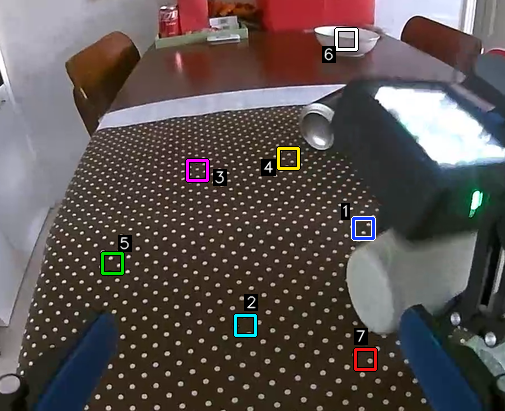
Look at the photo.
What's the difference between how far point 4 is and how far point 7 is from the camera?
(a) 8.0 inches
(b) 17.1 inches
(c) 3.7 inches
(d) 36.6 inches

(a) 8.0 inches

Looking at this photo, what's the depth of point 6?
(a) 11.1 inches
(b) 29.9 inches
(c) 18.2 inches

(b) 29.9 inches

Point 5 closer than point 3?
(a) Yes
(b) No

(a) Yes

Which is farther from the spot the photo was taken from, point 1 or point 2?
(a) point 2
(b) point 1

(b) point 1

